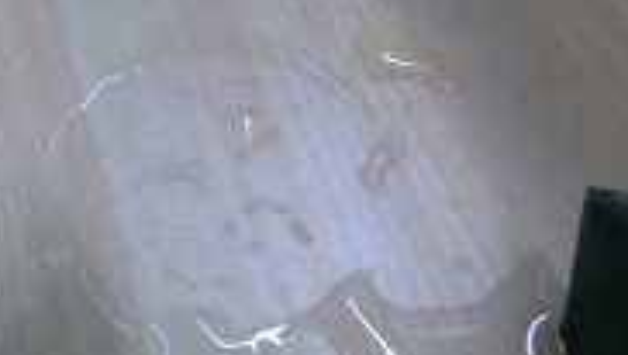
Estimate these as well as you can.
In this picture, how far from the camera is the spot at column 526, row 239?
12 centimetres
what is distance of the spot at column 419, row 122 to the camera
12 centimetres
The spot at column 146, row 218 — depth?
11 centimetres
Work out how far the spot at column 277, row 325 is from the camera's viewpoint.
10 centimetres
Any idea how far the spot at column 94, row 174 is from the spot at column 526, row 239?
7 centimetres
